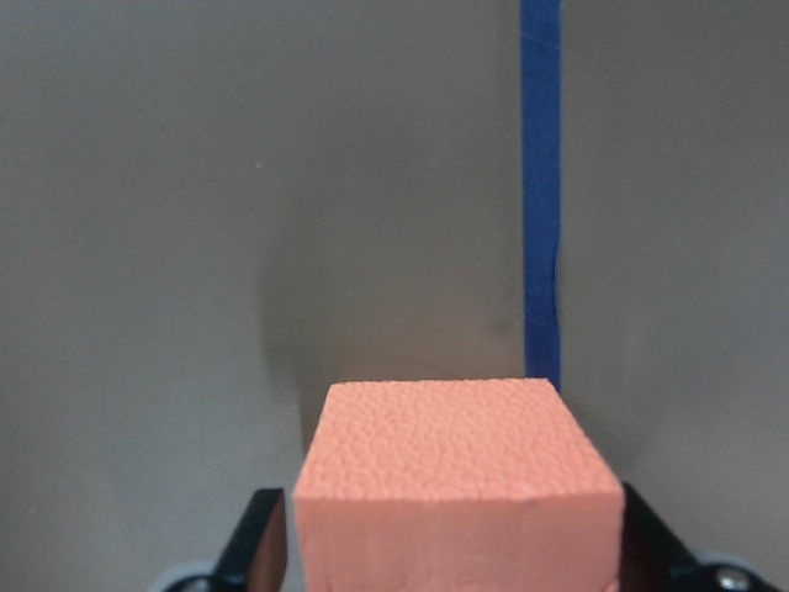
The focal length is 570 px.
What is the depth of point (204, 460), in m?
0.165
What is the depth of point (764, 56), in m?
0.144
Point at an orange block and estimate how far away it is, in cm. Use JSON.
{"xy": [459, 487], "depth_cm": 10.5}
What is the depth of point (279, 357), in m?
0.159
